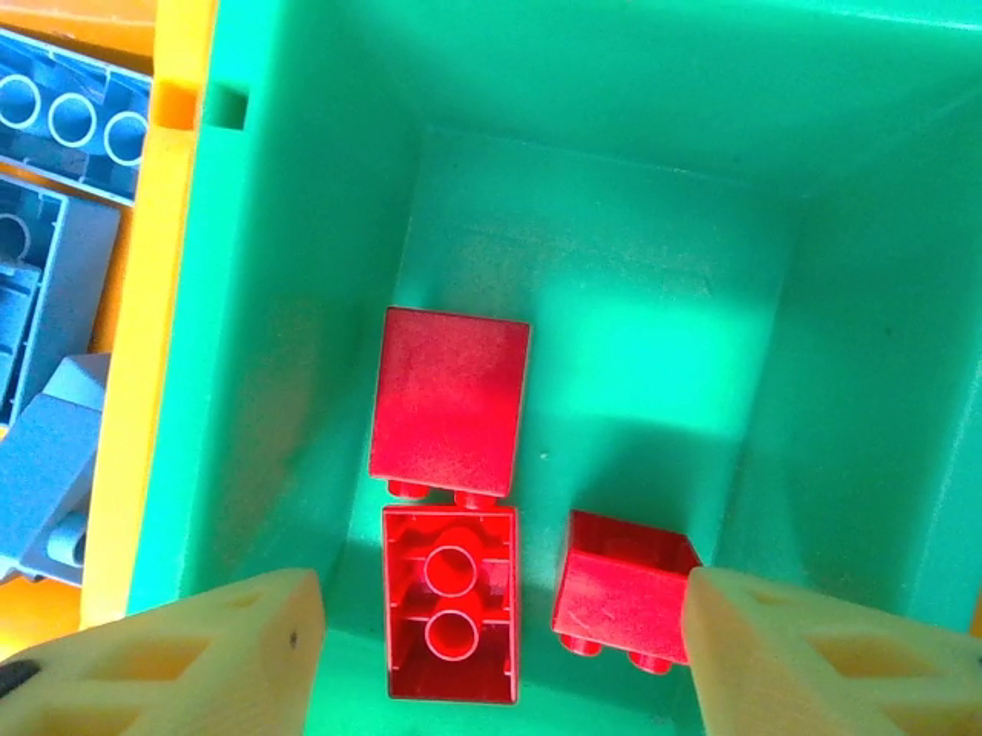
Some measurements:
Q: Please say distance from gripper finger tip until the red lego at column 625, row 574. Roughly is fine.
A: 46 millimetres
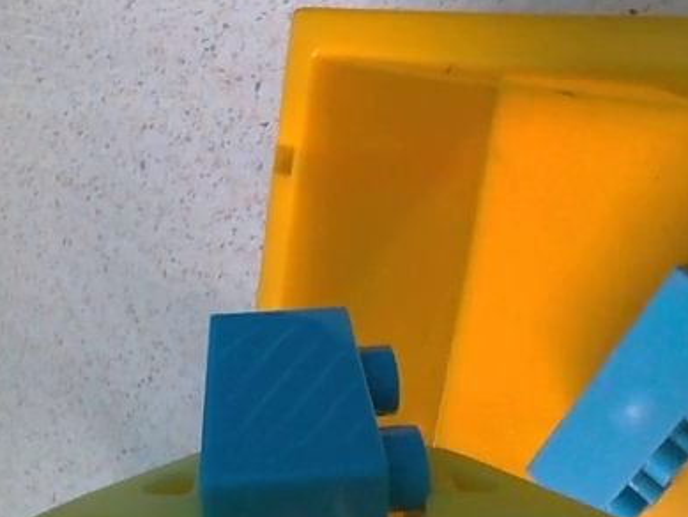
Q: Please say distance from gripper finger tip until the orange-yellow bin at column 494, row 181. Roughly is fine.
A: 135 millimetres
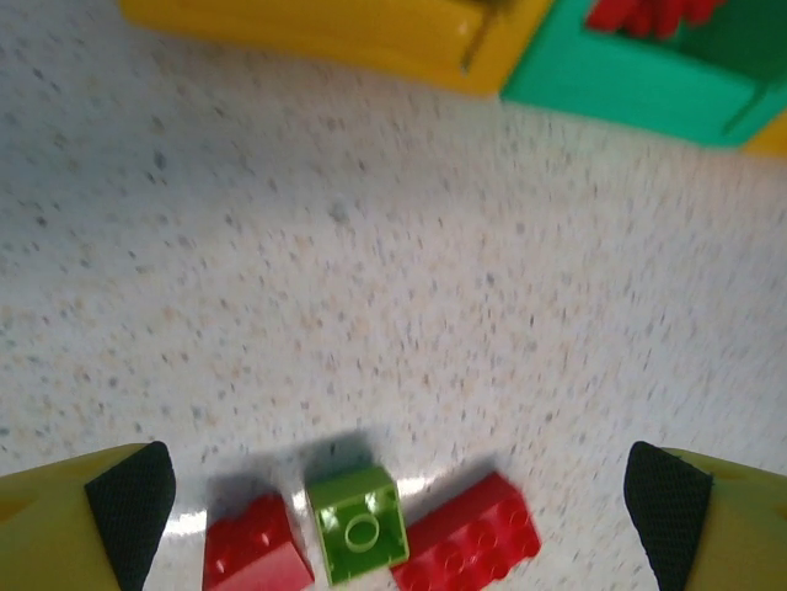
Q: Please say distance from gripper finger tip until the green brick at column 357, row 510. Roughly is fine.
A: 94 millimetres
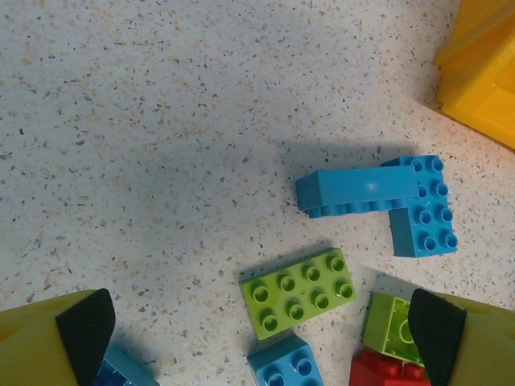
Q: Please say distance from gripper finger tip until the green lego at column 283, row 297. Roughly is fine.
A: 84 millimetres
